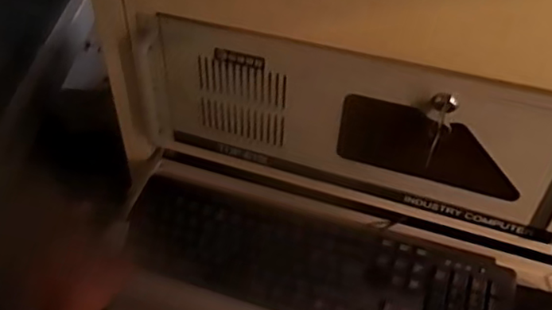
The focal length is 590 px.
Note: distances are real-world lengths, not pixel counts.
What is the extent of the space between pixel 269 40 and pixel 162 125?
0.643 feet

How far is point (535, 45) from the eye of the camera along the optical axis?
51.5 cm

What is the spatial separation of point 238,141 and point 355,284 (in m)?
0.211

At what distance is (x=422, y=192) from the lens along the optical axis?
662 mm

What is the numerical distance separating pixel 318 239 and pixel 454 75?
0.250 metres

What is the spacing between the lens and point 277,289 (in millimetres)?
667

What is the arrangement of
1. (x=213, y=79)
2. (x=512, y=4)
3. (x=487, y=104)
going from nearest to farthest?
(x=512, y=4) → (x=487, y=104) → (x=213, y=79)

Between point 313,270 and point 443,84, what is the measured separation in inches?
9.90

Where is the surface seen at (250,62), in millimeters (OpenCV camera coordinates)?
(-27, -95, 615)

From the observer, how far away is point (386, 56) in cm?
56.4

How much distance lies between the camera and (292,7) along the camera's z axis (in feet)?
1.843

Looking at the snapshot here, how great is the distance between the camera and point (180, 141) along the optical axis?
737mm

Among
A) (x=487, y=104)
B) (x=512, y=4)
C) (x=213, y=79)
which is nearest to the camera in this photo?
(x=512, y=4)

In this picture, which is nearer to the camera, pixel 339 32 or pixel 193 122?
pixel 339 32

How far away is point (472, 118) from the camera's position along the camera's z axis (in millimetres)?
574

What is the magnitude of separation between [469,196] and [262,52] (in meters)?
0.264

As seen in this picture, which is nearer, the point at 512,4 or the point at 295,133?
the point at 512,4

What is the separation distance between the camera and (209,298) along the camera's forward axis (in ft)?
2.189

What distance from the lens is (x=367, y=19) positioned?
545mm

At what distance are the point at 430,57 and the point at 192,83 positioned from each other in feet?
0.832

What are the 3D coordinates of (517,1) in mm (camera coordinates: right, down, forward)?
(188, -120, 497)

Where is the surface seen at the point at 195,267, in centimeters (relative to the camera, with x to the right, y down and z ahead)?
(-9.5, 13.2, 68.6)

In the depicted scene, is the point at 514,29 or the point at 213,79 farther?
the point at 213,79
